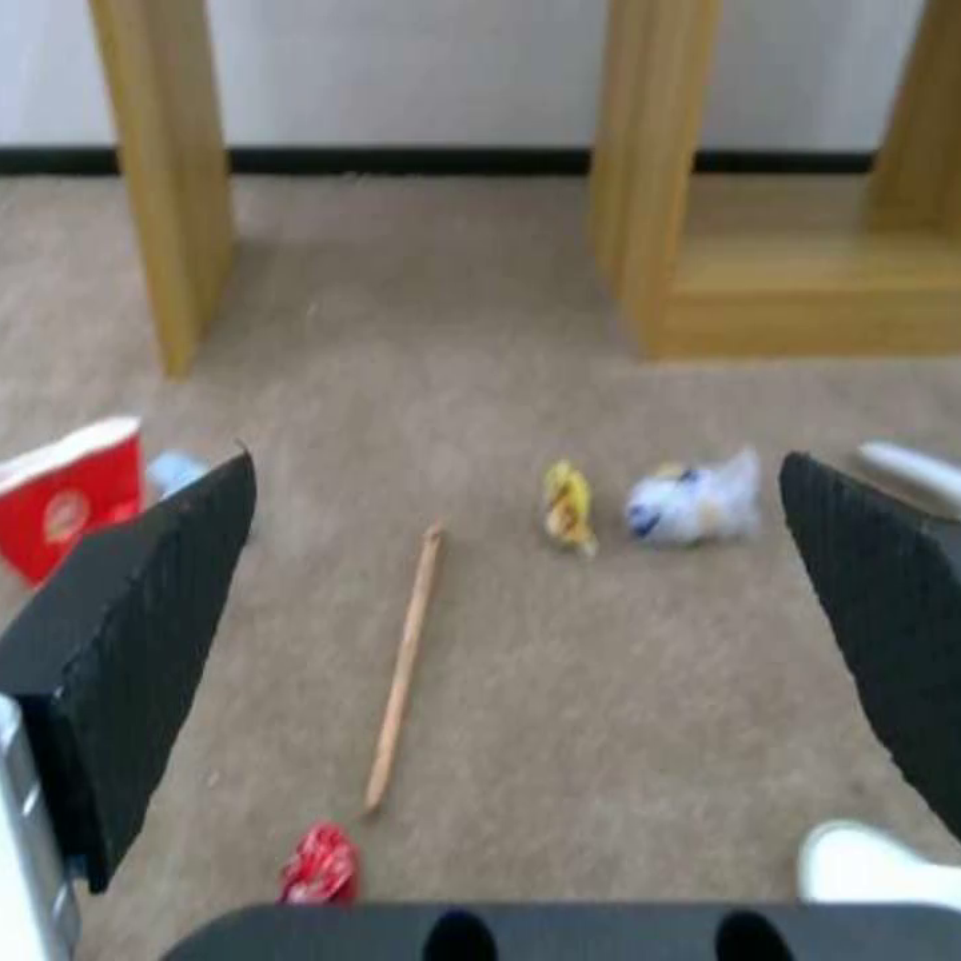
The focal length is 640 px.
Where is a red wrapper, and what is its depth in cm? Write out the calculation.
Pixel: (322, 869)
Edges: (287, 862), (358, 862)
Size in pixels = 358 - 287 = 71 px
Actual size ~ 4.9 cm
Distance from the camera = focal length * actual size / size in pixels = 640 * 4.9 / 71 = 44.2 cm
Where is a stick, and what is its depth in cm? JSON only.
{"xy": [407, 656], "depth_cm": 58.4}
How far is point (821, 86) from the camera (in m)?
1.42
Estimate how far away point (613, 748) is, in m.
0.54
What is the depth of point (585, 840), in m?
0.49
